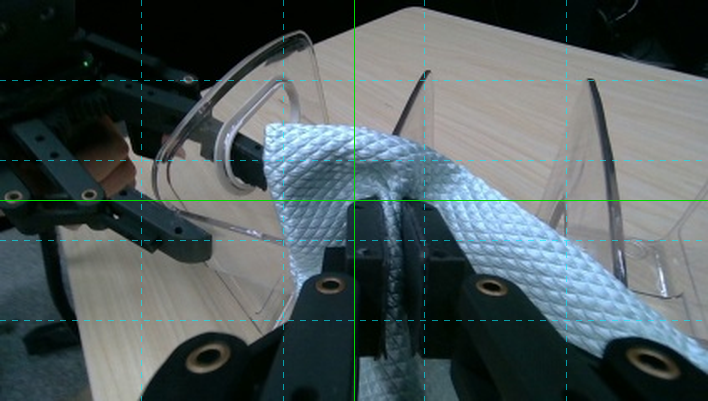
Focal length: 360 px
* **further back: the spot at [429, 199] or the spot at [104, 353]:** The spot at [104, 353].
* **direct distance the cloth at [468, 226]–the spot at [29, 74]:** 19.3 centimetres.
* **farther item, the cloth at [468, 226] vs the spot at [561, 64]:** The spot at [561, 64].
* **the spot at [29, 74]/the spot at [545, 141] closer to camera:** The spot at [29, 74].
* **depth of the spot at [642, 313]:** 7.7 centimetres.
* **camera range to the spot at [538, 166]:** 31.8 centimetres.
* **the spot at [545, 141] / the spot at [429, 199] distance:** 28.7 centimetres.
